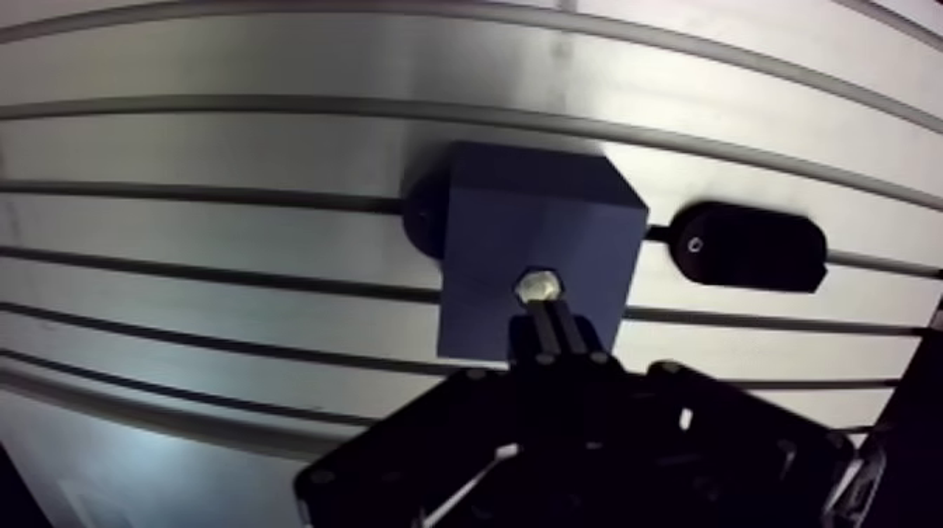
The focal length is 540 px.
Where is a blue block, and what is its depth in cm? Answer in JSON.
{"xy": [547, 214], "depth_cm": 19.2}
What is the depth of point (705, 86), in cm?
23.0
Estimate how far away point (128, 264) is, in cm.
29.2
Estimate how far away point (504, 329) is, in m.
0.215
